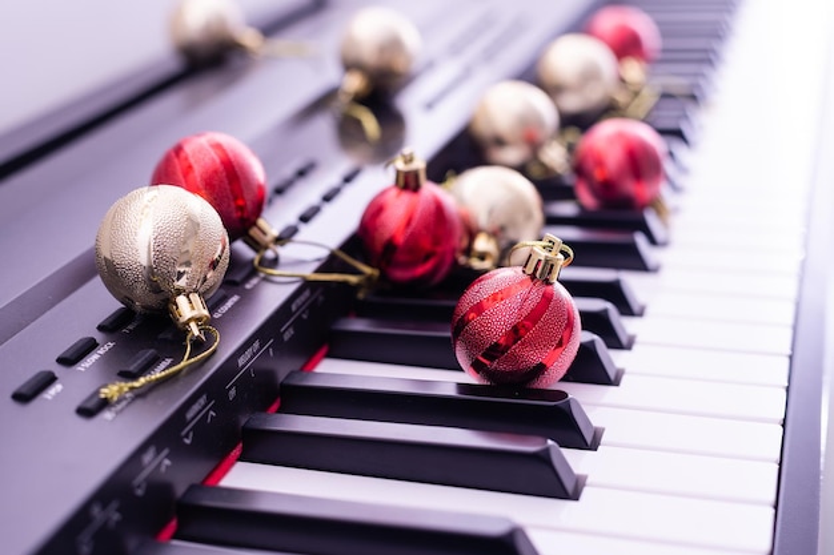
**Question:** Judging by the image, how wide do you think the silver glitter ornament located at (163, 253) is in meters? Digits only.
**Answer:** 0.037

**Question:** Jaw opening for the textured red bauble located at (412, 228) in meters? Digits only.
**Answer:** 0.033

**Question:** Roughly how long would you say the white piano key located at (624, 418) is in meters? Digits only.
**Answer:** 0.136

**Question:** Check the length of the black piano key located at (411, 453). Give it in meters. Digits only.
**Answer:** 0.094

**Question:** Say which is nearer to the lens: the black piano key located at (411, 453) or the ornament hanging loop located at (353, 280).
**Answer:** black piano key

